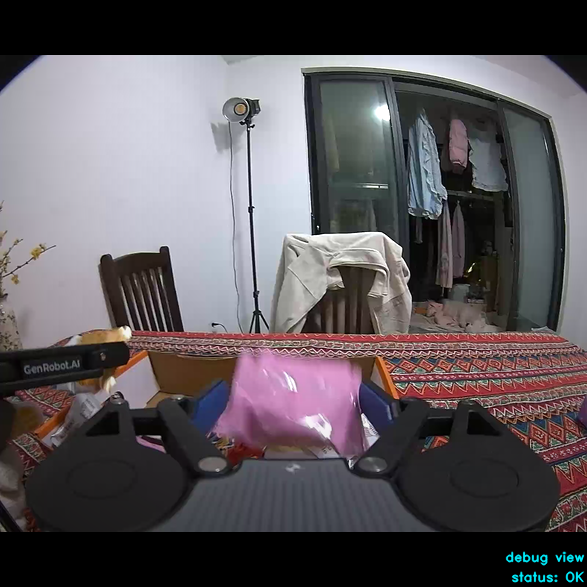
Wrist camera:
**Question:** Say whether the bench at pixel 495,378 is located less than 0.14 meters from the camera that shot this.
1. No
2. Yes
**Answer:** 1

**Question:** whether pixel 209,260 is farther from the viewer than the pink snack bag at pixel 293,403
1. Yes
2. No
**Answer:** 1

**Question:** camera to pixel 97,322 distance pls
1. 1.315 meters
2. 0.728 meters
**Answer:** 2

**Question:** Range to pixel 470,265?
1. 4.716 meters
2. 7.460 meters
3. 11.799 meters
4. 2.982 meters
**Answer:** 4

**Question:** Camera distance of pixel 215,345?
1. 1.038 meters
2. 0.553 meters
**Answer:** 2

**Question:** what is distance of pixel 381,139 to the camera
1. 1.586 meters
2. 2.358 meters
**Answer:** 1

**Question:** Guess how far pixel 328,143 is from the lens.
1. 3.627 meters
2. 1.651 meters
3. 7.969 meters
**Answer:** 2

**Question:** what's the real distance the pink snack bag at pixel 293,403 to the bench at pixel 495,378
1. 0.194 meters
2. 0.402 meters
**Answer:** 2

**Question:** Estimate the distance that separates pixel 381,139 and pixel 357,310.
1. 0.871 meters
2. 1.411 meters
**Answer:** 2

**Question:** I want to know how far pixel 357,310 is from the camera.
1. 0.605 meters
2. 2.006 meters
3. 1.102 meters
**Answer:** 3

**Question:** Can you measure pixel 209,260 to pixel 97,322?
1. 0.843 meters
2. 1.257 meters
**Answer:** 1

